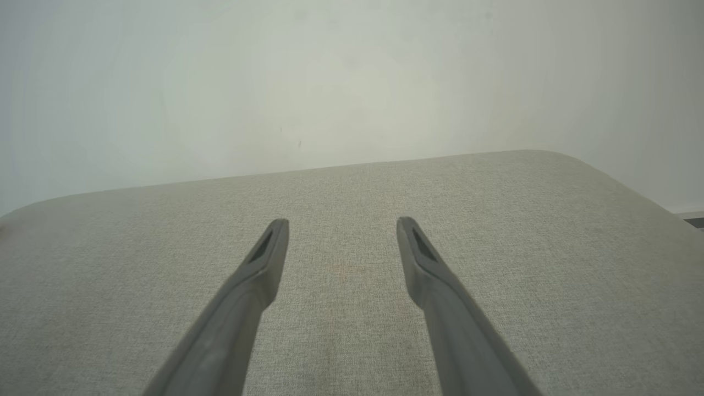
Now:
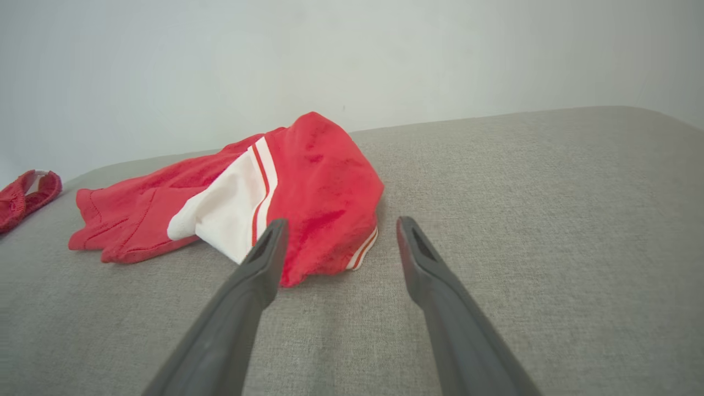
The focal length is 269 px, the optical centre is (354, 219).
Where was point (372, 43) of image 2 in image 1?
[324, 88]
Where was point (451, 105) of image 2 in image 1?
[397, 145]
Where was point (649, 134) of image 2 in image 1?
[555, 179]
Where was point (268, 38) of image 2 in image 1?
[224, 78]
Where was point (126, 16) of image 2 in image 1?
[79, 50]
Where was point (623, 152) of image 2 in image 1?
[531, 197]
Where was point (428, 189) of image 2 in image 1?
[361, 234]
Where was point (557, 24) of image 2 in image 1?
[485, 78]
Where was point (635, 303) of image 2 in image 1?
[522, 341]
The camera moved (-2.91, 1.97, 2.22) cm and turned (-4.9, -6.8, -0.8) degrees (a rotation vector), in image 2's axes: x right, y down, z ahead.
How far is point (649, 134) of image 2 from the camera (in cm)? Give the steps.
In image 1: (555, 179)
Lens distortion: too large to triangulate
Estimated depth ~ 28.7 cm
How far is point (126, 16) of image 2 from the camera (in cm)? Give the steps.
In image 1: (79, 50)
Lens distortion: too large to triangulate
Estimated depth ~ 51.7 cm
